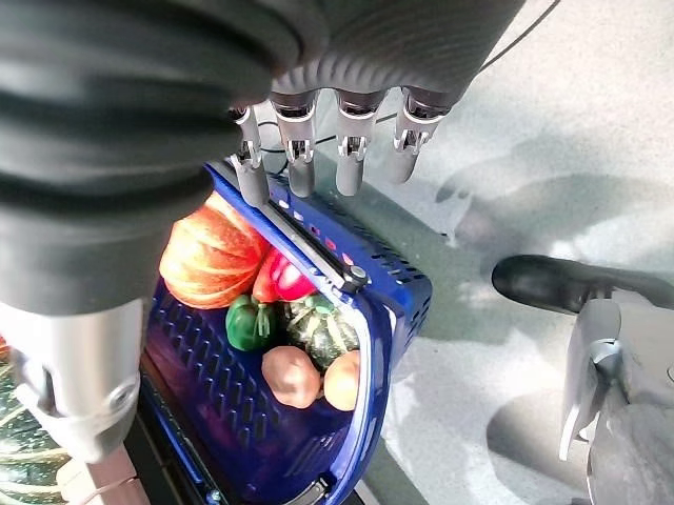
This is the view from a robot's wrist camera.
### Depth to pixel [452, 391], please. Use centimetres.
64.2 centimetres.

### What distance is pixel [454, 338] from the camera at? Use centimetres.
62.7 centimetres.

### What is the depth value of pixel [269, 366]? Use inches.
20.1 inches.

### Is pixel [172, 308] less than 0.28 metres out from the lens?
No.

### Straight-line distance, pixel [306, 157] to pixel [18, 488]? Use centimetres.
46.9 centimetres.

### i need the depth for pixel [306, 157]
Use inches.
6.6 inches.

